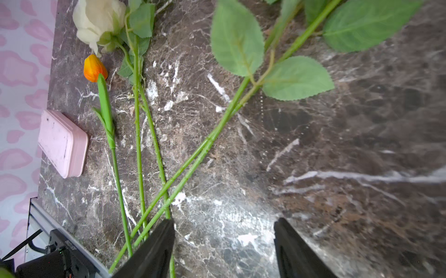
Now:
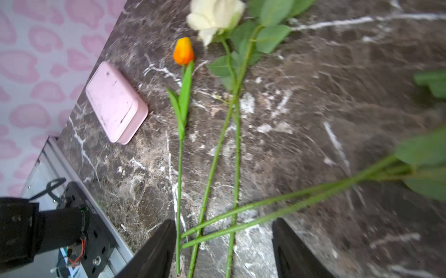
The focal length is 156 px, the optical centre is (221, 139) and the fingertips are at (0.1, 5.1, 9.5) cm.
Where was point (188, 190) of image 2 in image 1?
[131, 192]
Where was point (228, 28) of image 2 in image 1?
[115, 30]
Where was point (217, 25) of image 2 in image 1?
[102, 31]
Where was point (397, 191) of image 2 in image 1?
[272, 108]
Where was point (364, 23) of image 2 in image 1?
out of view
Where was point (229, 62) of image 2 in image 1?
[127, 60]
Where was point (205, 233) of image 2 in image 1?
[151, 224]
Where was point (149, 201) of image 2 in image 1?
[109, 217]
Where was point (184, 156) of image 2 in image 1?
[121, 163]
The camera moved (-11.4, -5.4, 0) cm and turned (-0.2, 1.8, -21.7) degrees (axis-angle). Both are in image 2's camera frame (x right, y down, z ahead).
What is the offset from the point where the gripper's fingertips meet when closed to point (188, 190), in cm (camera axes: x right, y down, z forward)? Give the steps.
In image 1: (131, 192)
Lens distortion: small
Without the rotation = (131, 192) rotated by (0.2, -1.8, 21.7) degrees = (111, 154)
Disparity in x = 111 − 188 = -77 px
Pixels from centre = 111 − 221 = -110 px
Depth = (focal length × move right − pixels from centre × move ahead) / disparity = (156 × (-11.4) − (-110) × 0) / (-77) = (-1778.4 − 0) / (-77) = -1778.4 / (-77) = 23.1 cm
Right of the camera ≈ -4.8 cm
Down from the camera ≈ 7.1 cm
Offset = (right, down, depth) − fingertips = (-4.8, 7.1, 23.1) − (0.1, 5.1, 9.5) = (-4.9, 2.0, 13.6) cm
Between the fingers? no
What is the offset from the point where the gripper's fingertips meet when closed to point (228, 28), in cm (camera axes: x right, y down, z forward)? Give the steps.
In image 1: (115, 30)
Lens distortion: small
Without the rotation = (115, 30) rotated by (0.2, -1.8, 21.7) degrees = (157, -6)
Disparity in x = 157 − 228 = -71 px
Pixels from centre = 157 − 221 = -64 px
Depth = (focal length × move right − pixels from centre × move ahead) / disparity = (156 × (-11.4) − (-64) × 0) / (-71) = (-1778.4 − 0) / (-71) = -1778.4 / (-71) = 25.0 cm
Right of the camera ≈ 1.2 cm
Down from the camera ≈ -16.5 cm
Offset = (right, down, depth) − fingertips = (1.2, -16.5, 25.0) − (0.1, 5.1, 9.5) = (1.1, -21.6, 15.5) cm
Between the fingers? no
